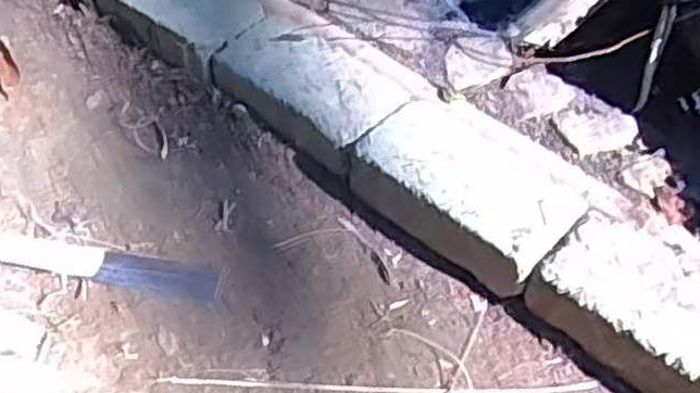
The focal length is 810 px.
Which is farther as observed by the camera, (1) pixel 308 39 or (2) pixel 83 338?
(1) pixel 308 39

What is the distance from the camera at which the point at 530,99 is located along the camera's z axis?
88.6 cm

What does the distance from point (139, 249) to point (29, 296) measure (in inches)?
4.52

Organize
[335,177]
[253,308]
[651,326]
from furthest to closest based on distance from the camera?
[335,177]
[253,308]
[651,326]

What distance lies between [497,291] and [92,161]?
45.3 centimetres

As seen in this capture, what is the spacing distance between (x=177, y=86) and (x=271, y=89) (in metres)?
0.14

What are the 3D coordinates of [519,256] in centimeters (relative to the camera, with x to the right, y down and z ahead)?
(14.9, 5.3, 73.4)

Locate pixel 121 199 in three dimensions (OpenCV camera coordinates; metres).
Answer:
(-0.244, 0.003, 0.849)

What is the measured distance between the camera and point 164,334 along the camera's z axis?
2.469 feet

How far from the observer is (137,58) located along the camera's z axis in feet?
3.15

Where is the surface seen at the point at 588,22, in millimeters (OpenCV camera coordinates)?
(280, -206, 975)

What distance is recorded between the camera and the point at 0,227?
81.6cm

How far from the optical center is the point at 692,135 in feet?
3.09

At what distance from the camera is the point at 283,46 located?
900 millimetres

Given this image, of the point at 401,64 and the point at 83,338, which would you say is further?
the point at 401,64

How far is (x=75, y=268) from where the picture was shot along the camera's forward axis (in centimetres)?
78.8

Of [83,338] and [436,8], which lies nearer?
[83,338]

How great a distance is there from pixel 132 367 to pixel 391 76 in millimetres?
409

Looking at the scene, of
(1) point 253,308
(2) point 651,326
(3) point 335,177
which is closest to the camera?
(2) point 651,326

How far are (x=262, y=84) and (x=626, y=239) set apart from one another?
394 millimetres

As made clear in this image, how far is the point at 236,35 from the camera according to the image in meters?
0.91

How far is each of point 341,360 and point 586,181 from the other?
11.74 inches

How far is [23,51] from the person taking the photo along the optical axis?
970 mm
